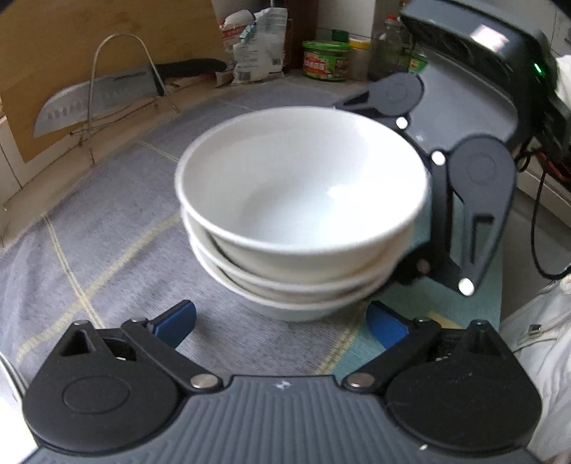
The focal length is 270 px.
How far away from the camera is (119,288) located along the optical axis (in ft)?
0.552

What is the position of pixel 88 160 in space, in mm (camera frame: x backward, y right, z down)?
(-277, -263, -106)

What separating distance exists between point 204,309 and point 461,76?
222 mm

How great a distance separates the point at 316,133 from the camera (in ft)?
0.512

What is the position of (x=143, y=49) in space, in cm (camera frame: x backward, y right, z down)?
(-25.8, -19.1, -26.1)

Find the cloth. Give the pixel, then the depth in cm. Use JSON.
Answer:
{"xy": [107, 232], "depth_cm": 20.0}

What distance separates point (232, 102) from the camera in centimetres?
37.8

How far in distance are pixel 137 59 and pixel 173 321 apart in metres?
0.345

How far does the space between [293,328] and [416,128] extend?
0.499 feet

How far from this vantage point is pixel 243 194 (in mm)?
159

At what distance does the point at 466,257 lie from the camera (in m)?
0.113

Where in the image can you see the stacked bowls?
(299, 214)

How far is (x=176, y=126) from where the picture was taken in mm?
323

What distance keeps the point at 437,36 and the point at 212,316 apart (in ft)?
0.710

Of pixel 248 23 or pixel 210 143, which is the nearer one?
pixel 210 143

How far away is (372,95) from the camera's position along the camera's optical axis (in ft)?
0.583

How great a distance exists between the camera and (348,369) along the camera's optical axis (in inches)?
5.61

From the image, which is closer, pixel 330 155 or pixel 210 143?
pixel 210 143

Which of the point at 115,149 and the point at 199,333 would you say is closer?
the point at 199,333
